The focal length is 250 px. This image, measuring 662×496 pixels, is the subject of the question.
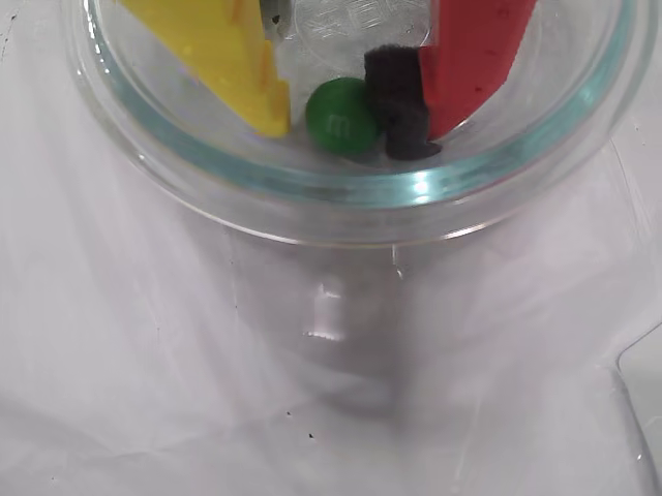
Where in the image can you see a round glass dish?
(414, 186)

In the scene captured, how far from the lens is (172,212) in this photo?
13.4 cm

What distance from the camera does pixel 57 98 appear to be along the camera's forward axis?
0.468 ft

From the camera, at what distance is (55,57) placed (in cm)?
14.8
